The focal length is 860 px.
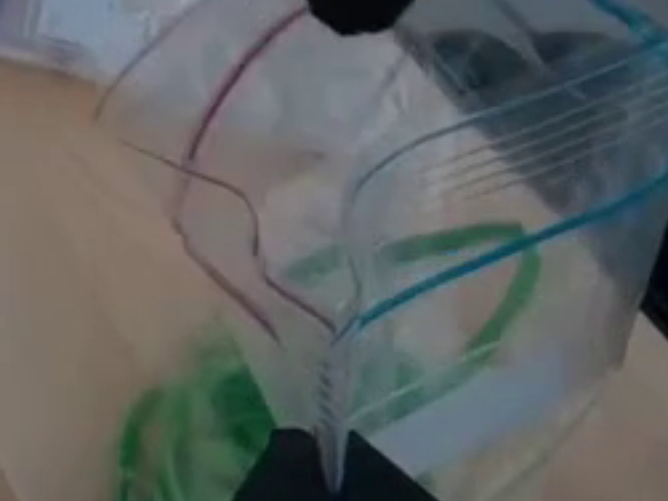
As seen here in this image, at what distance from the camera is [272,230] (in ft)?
0.854

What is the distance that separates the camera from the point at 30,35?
0.882 feet

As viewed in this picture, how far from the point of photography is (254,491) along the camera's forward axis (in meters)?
0.084

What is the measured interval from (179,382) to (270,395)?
2.5 centimetres

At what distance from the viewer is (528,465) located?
250mm

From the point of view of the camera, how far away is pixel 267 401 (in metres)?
0.219

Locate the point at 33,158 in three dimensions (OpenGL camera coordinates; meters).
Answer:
(-0.084, 0.026, -0.236)

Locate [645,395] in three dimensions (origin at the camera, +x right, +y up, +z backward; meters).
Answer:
(0.105, -0.050, -0.301)

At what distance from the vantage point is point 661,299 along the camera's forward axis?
35.0 centimetres

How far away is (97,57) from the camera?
27.7 centimetres

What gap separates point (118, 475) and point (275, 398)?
51 mm

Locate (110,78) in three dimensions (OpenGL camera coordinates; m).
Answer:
(-0.072, 0.055, -0.274)

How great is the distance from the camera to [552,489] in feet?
0.816

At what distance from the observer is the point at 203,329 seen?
0.225 m
